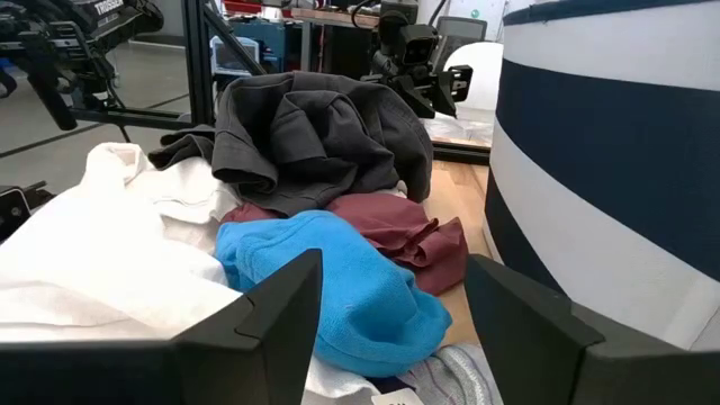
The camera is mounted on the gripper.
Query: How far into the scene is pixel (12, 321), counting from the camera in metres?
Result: 0.235 metres.
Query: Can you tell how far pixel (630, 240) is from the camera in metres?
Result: 0.177 metres.
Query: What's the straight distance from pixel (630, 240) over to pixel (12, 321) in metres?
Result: 0.368 metres.
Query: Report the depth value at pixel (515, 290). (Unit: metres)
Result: 0.080 metres.
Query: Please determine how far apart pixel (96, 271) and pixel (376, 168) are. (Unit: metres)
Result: 0.298 metres.
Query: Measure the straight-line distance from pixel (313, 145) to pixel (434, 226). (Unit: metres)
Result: 0.167 metres.
